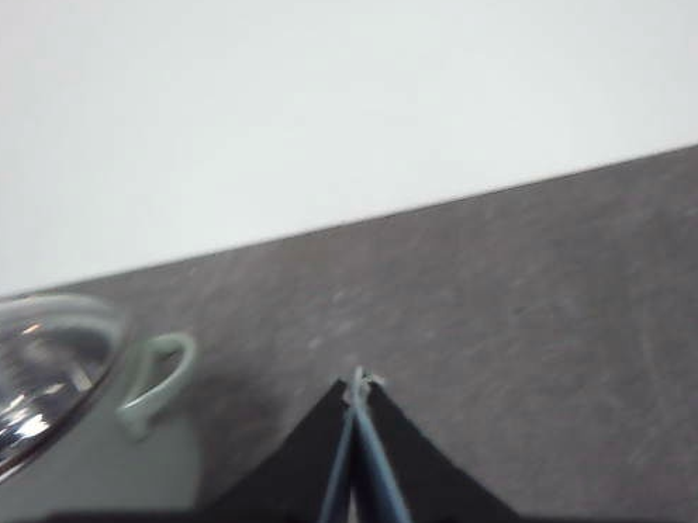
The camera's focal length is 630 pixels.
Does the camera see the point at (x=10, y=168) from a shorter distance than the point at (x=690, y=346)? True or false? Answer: False.
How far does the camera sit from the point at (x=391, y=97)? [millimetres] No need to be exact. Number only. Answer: 736
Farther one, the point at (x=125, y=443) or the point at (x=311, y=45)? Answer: point at (x=311, y=45)
